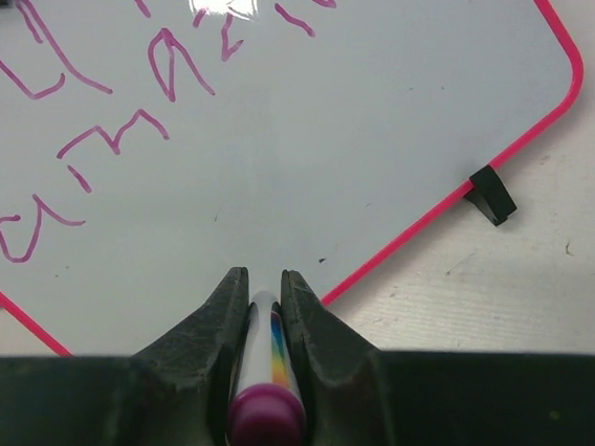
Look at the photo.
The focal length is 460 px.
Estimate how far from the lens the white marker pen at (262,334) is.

10.3 centimeters

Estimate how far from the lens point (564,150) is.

28.4 centimeters

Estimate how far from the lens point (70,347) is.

27.9 centimeters

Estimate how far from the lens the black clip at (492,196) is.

26.4 centimeters

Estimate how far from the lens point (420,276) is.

29.1 centimeters

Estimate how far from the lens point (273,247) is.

27.8 centimeters

